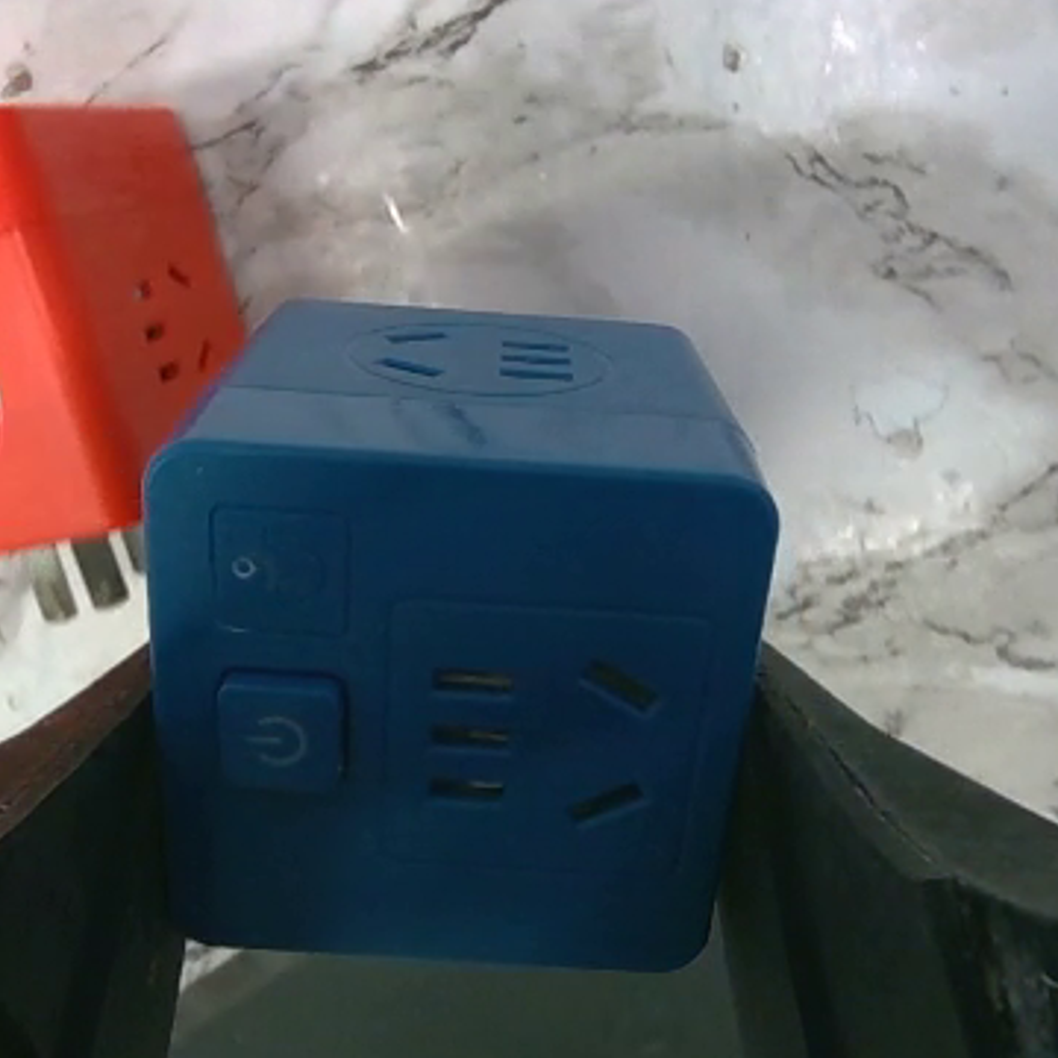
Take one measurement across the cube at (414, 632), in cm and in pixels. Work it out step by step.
Real size: about 5.6 cm
Endpoints: (152, 616), (756, 654)
Size in the image = sqrt((756 - 152)^2 + (654 - 616)^2) = 605 px
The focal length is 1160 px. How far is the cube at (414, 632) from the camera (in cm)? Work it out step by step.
Distance = focal length * real size / size in the image = 1160 * 5.6 / 605 = 10.7 cm
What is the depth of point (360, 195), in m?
0.201
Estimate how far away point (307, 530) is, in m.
0.103
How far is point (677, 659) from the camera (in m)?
0.107
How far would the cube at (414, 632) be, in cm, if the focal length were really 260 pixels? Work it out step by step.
Distance = focal length * real size / size in the image = 260 * 5.6 / 605 = 2.4 cm
